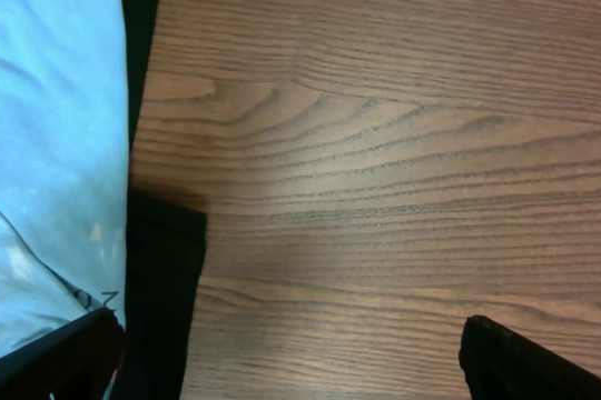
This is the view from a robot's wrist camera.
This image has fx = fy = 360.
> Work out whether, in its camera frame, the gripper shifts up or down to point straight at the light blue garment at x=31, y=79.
Go up.
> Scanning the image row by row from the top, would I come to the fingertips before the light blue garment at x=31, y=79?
No.
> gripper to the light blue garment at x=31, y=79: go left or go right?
Hmm, left.
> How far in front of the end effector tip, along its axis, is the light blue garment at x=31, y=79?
That'd be 14.3 cm.
